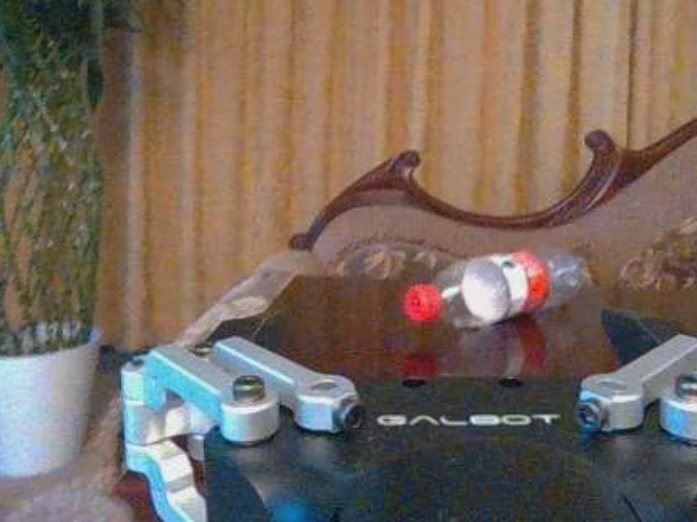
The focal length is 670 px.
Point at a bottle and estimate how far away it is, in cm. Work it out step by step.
Location: (480, 292)
Opposite edges: (487, 255), (503, 318)
Span in the image = √((503 − 487)² + (318 − 255)²) = 65 px
Actual span ≈ 6.2 cm
Distance = focal length × actual span ÷ span in the image = 670 × 6.2 ÷ 65 = 63.9 cm
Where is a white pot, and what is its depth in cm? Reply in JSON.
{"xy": [34, 394], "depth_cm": 176.7}
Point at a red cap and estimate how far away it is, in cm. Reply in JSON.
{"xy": [423, 305], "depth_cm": 58.2}
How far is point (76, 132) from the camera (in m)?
1.870
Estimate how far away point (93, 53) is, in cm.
181.1
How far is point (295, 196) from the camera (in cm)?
253.1
